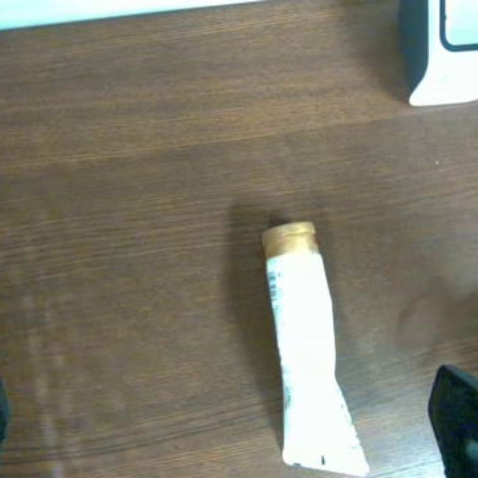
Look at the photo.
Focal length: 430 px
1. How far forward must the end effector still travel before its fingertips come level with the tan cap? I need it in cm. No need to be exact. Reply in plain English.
Depth-wise, along the approach, the tan cap lies in front of the fingers by 27cm.
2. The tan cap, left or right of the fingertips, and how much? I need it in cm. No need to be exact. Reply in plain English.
Measured sideways from the fingers, the position of the tan cap is 6cm to the right.
